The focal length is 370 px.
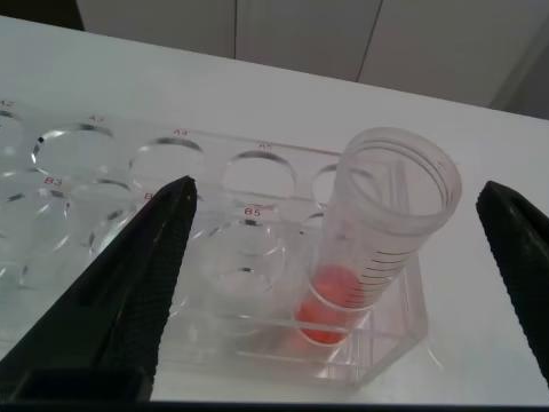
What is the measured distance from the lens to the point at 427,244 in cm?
22.6

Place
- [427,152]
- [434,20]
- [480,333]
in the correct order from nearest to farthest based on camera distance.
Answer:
[427,152]
[480,333]
[434,20]

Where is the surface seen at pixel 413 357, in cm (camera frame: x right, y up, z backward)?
(7.0, -7.7, -18.2)

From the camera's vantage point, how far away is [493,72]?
0.82 m

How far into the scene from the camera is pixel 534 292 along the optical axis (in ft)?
0.28

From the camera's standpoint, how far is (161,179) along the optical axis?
150mm

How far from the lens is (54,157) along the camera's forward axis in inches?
5.89

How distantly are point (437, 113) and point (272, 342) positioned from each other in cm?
23.7

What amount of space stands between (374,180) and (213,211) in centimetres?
7.0

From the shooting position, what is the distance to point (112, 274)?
8.4cm

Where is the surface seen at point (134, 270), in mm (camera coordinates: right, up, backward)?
(-31, -14, -84)

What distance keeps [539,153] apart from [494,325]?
0.17m

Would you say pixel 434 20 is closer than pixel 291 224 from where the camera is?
No

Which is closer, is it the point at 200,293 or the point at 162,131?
the point at 200,293

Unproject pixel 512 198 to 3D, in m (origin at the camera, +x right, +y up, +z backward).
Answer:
(0.069, 0.002, -0.101)

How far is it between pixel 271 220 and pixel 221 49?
110.8cm

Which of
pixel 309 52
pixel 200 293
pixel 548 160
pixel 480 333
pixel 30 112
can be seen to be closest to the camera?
pixel 200 293

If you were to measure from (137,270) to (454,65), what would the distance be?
0.99m

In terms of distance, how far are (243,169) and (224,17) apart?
1049 millimetres

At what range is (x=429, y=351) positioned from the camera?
0.605 feet

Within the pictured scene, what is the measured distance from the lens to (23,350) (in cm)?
6.7

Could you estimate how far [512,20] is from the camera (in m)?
0.74

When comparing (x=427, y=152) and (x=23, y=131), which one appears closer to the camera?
(x=427, y=152)
